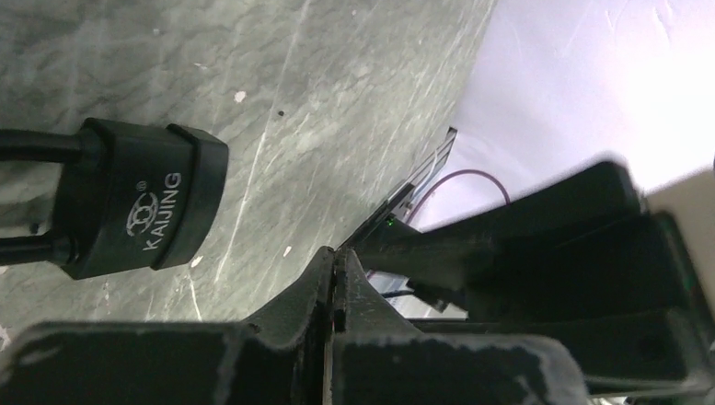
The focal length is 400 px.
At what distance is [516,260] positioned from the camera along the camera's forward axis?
17.5 cm

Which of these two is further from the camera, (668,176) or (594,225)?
(668,176)

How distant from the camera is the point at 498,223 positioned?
0.167 metres

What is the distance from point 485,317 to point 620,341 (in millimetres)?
71

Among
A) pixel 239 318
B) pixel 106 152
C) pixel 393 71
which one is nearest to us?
pixel 106 152

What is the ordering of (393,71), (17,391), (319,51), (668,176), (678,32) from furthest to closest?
(668,176), (678,32), (393,71), (319,51), (17,391)

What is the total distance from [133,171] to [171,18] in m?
0.057

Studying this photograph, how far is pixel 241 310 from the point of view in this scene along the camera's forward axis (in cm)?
30.1

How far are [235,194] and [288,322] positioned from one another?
15.7cm

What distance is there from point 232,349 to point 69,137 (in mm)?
113

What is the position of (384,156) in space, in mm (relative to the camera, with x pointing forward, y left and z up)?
(427, -28, 49)

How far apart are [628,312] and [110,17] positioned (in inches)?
7.80

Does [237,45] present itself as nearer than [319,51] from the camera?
Yes

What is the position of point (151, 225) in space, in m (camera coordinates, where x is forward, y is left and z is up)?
(0.139, 0.073, -0.008)

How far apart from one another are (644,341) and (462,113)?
0.621 metres

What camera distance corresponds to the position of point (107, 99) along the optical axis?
0.132 m

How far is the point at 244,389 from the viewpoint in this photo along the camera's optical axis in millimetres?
39

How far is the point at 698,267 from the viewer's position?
135 millimetres

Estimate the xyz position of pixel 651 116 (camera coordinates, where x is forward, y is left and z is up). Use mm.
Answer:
(554, -411, 120)

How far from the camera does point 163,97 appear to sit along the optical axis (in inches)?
5.97

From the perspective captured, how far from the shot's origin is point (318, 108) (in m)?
0.258

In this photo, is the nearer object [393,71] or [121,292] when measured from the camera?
[121,292]

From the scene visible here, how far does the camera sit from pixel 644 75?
53.8cm
